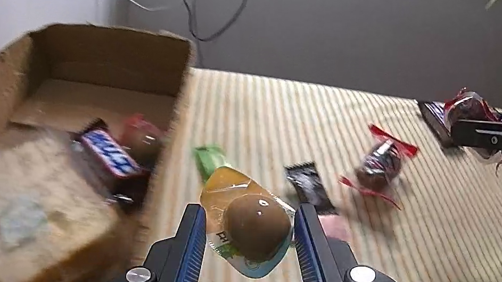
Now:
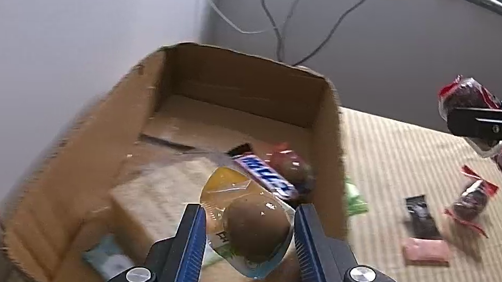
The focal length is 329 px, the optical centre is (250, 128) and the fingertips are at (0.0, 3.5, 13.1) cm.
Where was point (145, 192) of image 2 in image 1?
out of view
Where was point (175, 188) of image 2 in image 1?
[6, 172]
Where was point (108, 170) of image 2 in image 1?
out of view
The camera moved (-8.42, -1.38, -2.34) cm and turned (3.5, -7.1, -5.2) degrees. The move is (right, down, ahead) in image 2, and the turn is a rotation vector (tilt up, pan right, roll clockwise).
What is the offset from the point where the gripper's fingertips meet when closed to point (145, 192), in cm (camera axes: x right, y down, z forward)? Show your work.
Match in image 1: out of view, so can't triangulate
Depth by eye ≈ 19.0 cm
Right of the camera ≈ -6.4 cm
Down from the camera ≈ 3.9 cm
From the fingertips = (right, down, depth) − fingertips = (-6.4, 3.9, 19.0) − (0.0, 3.5, 13.1) = (-6.4, 0.4, 5.9) cm
Between the fingers? no
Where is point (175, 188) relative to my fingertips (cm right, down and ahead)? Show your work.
Match in image 1: (6, 172)
Lens distortion: too large to triangulate
Depth by eye ≈ 19.4 cm
Right of the camera ≈ -4.6 cm
Down from the camera ≈ 3.7 cm
From the fingertips = (right, down, depth) − fingertips = (-4.6, 3.7, 19.4) − (0.0, 3.5, 13.1) = (-4.6, 0.2, 6.3) cm
Between the fingers? no
